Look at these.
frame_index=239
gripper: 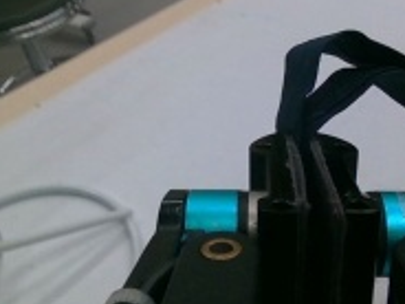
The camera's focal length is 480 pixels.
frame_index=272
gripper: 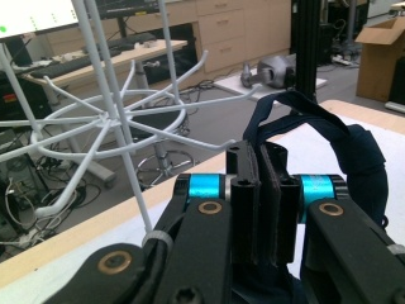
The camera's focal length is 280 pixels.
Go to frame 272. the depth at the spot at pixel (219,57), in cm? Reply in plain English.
Somewhere near 294.9 cm.
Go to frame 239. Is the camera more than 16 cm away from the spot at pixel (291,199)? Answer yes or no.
no
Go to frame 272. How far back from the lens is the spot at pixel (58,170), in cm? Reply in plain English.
176.0 cm, roughly.
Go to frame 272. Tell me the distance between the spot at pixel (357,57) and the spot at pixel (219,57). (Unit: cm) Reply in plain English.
Approximately 157.8 cm.
